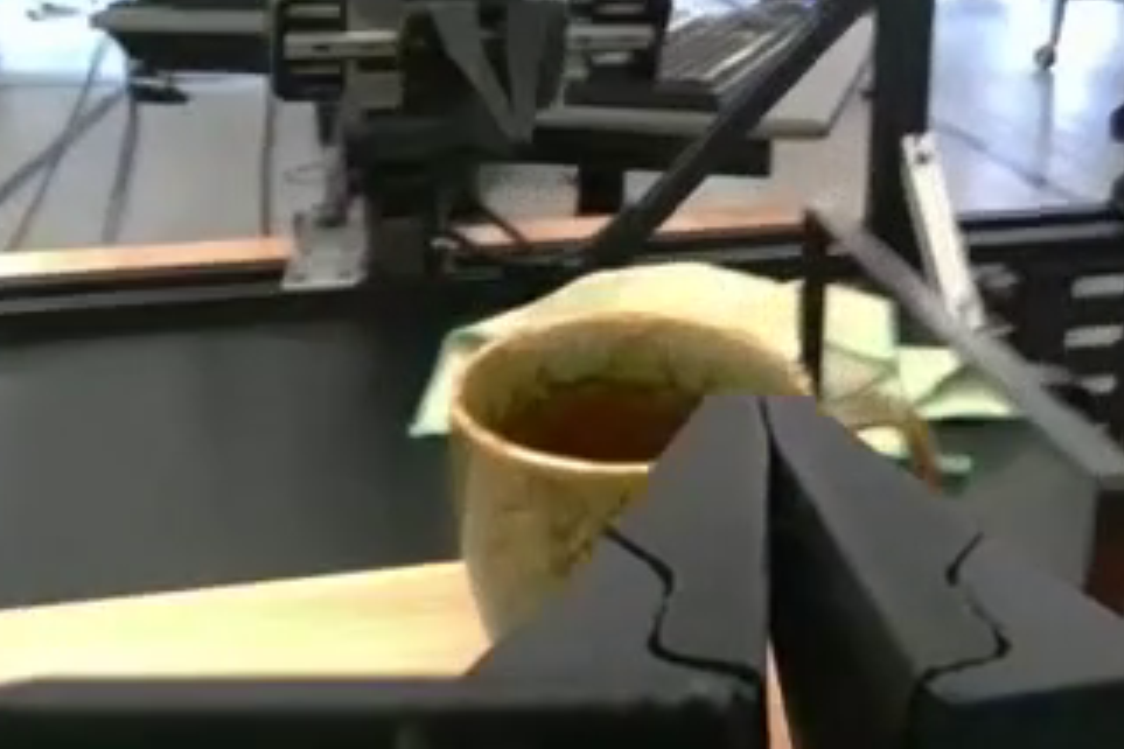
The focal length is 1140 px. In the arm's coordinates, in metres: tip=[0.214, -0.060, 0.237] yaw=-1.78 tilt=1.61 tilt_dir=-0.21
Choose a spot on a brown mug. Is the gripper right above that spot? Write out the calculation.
Brown mug: pixel (628, 435)
Going straight down, the gripper lands: below the picture
Offset right in the picture ≈ -0.017 m
Offset up in the picture ≈ 0.170 m
Picture right, in the arm's axes = (cos(yaw), sin(yaw)) = (cos(-1.78), sin(-1.78)) = (-0.208, -0.978)
Picture up, in the arm's axes = (-sin(yaw), cos(yaw)) = (0.978, -0.208)
Move = offset right × picture right + offset up × picture up = -0.017 × (-0.208, -0.978) + 0.170 × (0.978, -0.208) = (0.170, -0.019) m
New position = tip + move = (0.214, -0.060) + (0.170, -0.019) = (0.384, -0.079) m
Distance to move = √(0.170² + (-0.019)²) = 0.171 m
Lined up (within 0.02 m)? 0.171 ≥ 0.02, so no
